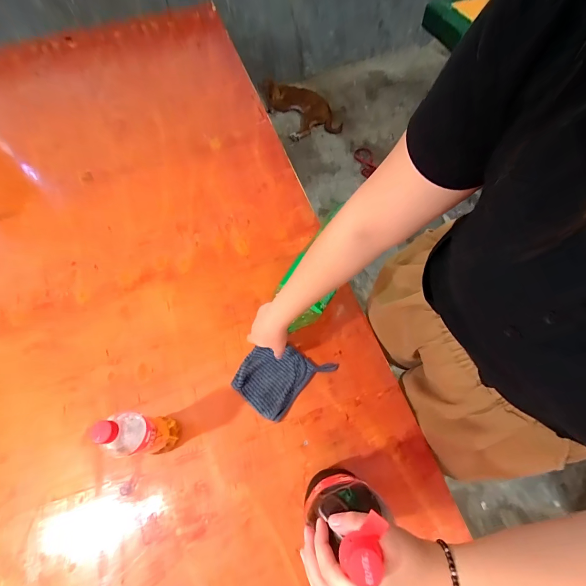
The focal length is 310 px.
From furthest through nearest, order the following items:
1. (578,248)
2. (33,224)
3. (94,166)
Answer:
(94,166)
(33,224)
(578,248)

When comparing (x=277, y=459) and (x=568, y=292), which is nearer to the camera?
(x=568, y=292)

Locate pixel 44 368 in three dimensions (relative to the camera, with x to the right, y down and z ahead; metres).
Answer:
(-0.526, 0.160, 0.656)

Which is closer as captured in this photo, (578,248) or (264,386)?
(578,248)

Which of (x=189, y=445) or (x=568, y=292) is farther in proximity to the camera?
(x=189, y=445)

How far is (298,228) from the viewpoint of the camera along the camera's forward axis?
792 mm

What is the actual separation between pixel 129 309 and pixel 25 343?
0.223 m

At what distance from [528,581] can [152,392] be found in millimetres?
620

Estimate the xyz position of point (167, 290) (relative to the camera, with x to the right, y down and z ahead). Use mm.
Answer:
(-297, -5, 733)

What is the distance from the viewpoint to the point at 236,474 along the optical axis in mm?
574

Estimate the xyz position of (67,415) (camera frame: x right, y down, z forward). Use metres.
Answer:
(-0.450, 0.245, 0.620)

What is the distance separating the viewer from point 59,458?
595 mm

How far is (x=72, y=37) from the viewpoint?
3.629ft

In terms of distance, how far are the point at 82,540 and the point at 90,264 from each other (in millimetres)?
567

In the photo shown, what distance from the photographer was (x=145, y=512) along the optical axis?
55.1 cm

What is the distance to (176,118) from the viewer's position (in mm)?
904

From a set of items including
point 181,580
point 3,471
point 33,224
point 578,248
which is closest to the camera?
point 578,248

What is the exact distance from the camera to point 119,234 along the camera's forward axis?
805 millimetres

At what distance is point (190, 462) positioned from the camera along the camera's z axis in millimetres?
587

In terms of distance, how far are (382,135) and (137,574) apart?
1.925 meters

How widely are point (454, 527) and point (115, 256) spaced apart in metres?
0.898

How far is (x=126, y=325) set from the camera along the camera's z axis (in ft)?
2.300

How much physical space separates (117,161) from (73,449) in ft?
2.474
